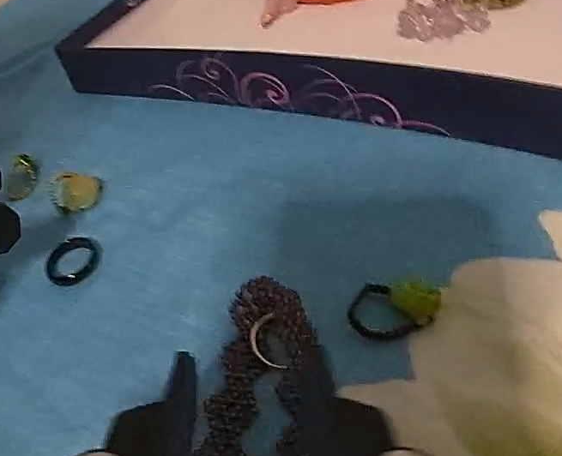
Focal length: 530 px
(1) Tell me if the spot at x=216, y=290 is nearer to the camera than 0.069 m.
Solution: no
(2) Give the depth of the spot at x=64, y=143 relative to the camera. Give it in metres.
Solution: 0.255 m
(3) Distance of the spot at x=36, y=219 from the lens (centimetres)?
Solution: 21.7 cm
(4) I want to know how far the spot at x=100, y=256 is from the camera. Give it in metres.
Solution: 0.192 m
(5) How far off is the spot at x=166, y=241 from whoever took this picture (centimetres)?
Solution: 19.1 cm
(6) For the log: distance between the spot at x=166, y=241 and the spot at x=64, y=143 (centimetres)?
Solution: 10.6 cm
